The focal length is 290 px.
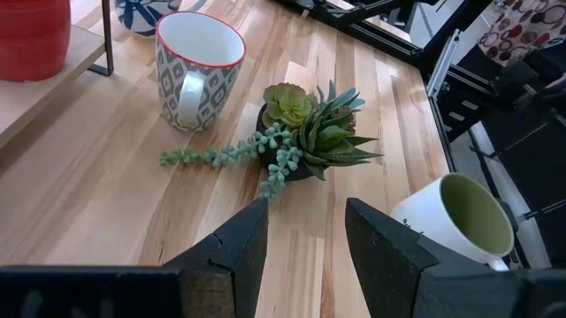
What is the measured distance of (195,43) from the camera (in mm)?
306

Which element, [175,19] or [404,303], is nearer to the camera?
[404,303]

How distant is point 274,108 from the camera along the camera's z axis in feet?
0.996

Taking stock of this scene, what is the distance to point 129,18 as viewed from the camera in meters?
0.368

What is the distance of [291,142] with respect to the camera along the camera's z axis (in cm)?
28.5

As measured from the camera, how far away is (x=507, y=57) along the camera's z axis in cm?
227.1

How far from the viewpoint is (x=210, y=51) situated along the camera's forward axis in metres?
0.312

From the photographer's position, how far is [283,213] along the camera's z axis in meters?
0.317

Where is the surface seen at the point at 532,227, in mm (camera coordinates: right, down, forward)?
(1782, 473, 2036)

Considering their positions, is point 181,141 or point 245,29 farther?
point 245,29

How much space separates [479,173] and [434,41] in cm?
194.8

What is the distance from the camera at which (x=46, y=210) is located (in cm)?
23.4

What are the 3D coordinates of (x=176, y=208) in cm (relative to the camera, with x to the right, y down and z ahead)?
(-10.4, 4.5, 27.5)

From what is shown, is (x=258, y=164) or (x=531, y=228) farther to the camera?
(x=531, y=228)

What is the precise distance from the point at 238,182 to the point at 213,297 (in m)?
0.279

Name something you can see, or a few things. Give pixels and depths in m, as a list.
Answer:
- grey-patterned mug (196, 69): 0.249 m

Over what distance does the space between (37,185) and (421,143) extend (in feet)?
1.720

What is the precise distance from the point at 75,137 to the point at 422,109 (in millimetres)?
577
